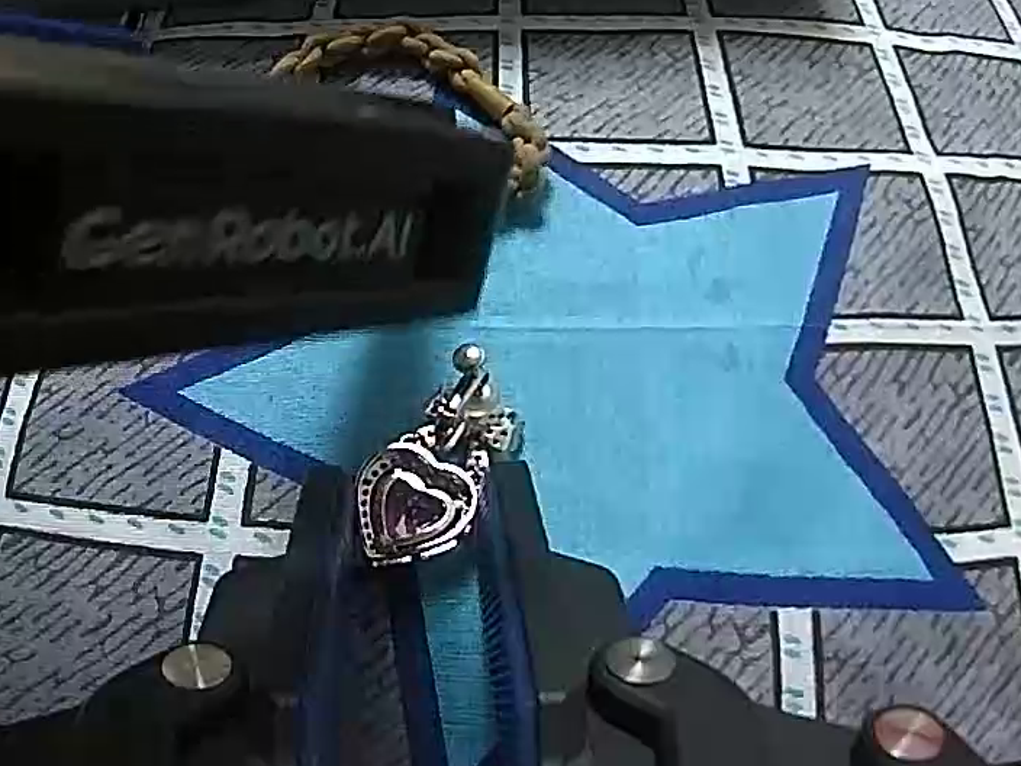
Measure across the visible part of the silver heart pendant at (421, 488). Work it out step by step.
Physical size ≈ 1.9 cm
Opposite edges: (421, 431), (421, 562)
Size in the image = 562 - 431 = 131 px
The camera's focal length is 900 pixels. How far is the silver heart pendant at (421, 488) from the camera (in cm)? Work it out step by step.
Depth = focal length × physical size / size in the image = 900 × 1.9 / 131 = 13.1 cm
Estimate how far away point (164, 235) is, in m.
0.068
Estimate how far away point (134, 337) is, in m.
0.068
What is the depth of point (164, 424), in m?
0.142
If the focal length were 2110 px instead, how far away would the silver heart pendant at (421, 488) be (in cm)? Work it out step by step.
Depth = focal length × physical size / size in the image = 2110 × 1.9 / 131 = 30.6 cm
